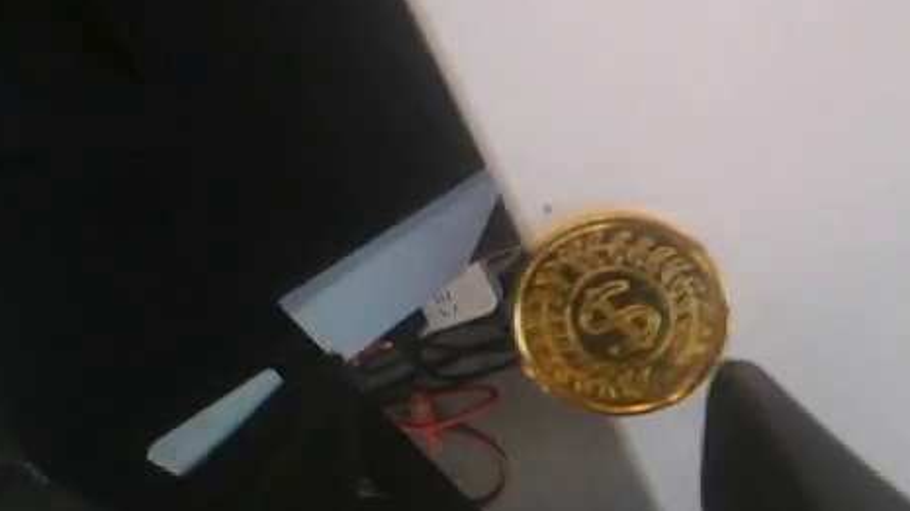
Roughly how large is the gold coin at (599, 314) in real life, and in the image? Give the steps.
True size ≈ 3.3 cm
Opposite edges: (513, 314), (728, 314)
Apparent size = 728 − 513 = 215 px
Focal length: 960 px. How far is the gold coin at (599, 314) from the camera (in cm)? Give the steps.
Depth = focal length × true size ÷ apparent size = 960 × 3.3 ÷ 215 = 14.7 cm
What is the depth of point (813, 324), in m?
0.15
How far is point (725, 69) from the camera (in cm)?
14.3
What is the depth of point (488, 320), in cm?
84.6
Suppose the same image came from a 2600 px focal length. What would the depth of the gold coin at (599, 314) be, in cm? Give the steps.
Depth = focal length × true size ÷ apparent size = 2600 × 3.3 ÷ 215 = 39.9 cm
